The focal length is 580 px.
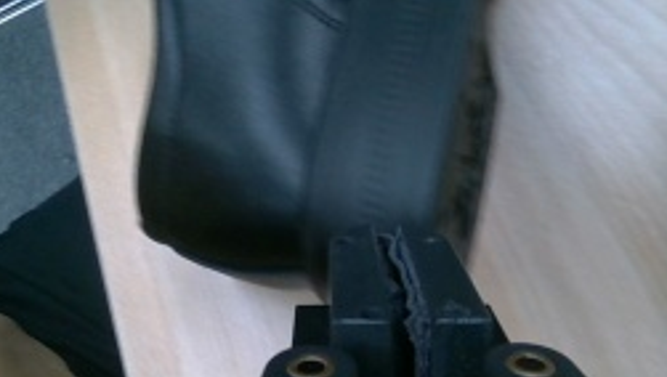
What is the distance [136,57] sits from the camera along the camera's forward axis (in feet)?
0.853

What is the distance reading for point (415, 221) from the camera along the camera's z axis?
0.380ft

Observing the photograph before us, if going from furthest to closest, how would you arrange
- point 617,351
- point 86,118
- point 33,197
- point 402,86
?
point 33,197, point 86,118, point 617,351, point 402,86

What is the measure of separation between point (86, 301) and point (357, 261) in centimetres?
27.1

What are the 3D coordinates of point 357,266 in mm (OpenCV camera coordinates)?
(4, 13, 92)

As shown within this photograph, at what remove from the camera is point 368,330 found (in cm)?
7.6

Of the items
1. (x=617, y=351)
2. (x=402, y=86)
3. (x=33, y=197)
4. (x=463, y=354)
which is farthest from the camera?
(x=33, y=197)

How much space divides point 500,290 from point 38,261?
0.274 metres

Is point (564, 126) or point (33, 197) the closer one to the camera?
point (564, 126)

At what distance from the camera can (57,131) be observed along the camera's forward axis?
1.052 meters

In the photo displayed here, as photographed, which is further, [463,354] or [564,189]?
[564,189]

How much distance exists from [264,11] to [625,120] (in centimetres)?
12.3

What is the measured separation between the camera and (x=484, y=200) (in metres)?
0.195

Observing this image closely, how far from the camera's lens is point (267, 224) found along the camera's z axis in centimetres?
15.5

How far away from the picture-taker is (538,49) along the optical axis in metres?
0.211

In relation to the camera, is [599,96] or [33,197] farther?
[33,197]

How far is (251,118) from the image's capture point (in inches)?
6.11

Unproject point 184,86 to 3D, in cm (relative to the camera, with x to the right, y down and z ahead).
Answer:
(-4.1, -2.8, 16.3)

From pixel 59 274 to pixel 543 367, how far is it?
0.319 meters

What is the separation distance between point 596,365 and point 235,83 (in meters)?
0.133

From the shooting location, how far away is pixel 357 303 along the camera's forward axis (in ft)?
0.263

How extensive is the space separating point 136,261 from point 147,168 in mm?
66

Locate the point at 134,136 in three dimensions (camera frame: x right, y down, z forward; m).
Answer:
(-0.083, -0.021, 0.245)
